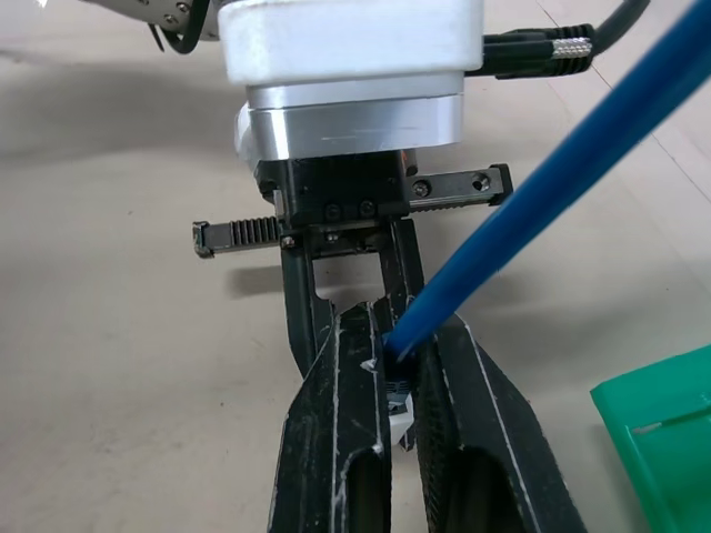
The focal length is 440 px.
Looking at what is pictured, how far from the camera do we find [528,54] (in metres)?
0.100

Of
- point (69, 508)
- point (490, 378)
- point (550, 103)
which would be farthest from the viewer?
point (550, 103)

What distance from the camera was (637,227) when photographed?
7.95 inches

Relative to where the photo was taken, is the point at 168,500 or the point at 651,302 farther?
the point at 651,302

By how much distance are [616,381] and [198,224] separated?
0.136 m

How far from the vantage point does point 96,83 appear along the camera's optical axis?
237 mm

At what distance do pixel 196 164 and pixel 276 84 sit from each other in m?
0.144

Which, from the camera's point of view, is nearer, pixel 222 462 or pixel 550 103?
pixel 222 462

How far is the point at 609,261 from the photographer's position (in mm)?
189

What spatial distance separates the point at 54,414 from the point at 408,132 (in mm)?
145

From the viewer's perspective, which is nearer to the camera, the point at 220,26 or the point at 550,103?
the point at 220,26

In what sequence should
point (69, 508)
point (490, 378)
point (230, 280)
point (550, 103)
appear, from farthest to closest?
point (550, 103) > point (230, 280) > point (69, 508) > point (490, 378)

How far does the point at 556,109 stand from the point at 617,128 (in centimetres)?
23.1

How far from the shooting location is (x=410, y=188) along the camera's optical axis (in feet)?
0.442

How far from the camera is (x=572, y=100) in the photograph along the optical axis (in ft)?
0.814

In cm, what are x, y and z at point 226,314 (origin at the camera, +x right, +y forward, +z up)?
(-4.7, 16.6, -1.8)

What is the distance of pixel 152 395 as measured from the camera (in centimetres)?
14.9

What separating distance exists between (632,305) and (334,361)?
159mm

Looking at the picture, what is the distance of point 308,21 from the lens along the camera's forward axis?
0.073 m

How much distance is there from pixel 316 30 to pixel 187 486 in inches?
5.17

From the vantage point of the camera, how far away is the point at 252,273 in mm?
176

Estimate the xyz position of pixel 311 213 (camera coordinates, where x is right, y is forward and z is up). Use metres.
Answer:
(-0.011, 0.123, 0.015)

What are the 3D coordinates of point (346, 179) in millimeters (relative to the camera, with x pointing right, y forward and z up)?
(-1, 124, 25)
